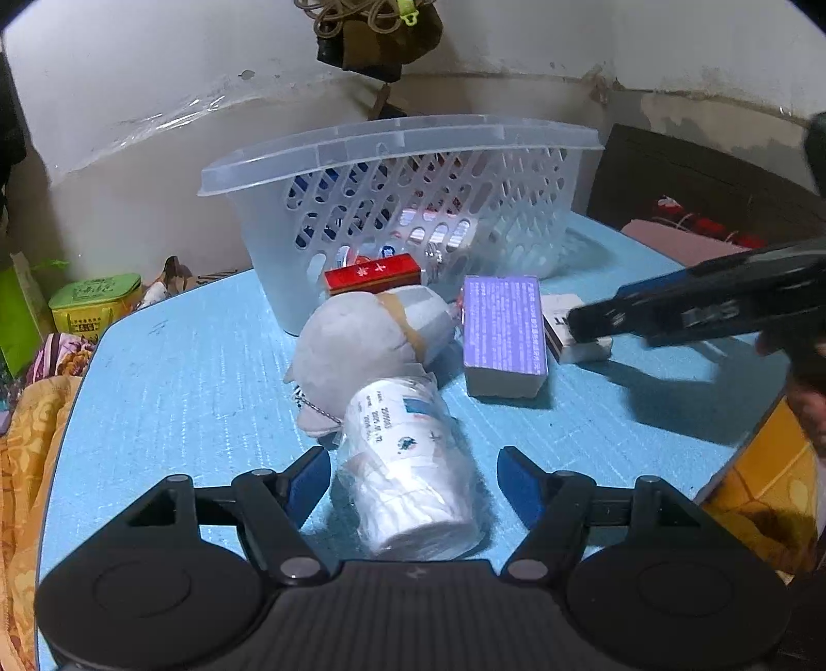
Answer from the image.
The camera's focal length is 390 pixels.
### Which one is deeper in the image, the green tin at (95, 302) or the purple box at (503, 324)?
The green tin, it's more distant.

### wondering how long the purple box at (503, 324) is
Probably 0.060 m.

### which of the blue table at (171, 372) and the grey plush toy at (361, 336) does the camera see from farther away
Probably the blue table.

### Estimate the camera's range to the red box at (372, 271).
It's roughly 0.217 m from the lens.

